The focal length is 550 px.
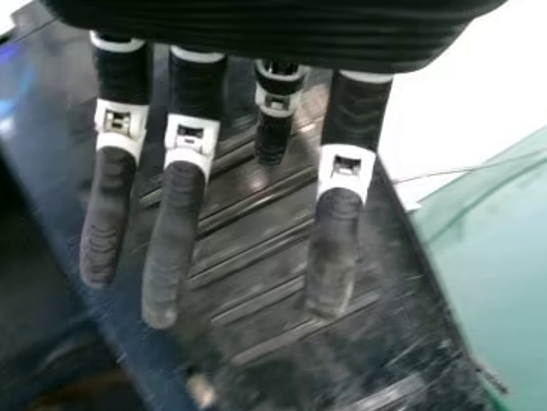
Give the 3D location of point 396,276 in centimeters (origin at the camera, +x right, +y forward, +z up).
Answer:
(4.1, 17.9, -2.4)

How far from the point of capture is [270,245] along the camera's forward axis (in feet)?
0.58

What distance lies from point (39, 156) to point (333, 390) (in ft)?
0.44

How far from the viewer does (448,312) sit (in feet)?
0.60

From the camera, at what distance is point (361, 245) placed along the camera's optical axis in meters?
0.18

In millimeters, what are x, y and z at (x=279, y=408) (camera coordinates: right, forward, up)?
(3, 186, -72)

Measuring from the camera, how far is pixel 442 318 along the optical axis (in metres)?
0.18

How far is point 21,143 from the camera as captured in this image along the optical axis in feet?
0.62

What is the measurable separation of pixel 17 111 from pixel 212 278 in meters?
0.10

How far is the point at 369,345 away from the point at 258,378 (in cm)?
3.9

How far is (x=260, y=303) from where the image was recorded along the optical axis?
181mm

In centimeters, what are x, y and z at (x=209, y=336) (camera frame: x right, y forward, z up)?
(-2.1, 18.3, -4.5)

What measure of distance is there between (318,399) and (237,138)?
9.4 centimetres

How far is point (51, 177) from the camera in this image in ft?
0.62

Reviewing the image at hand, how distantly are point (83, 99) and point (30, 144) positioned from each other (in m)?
0.03

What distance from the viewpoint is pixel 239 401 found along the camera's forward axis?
18.6cm

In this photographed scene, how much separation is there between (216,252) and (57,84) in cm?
8.3

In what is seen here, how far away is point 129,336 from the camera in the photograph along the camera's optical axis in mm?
209
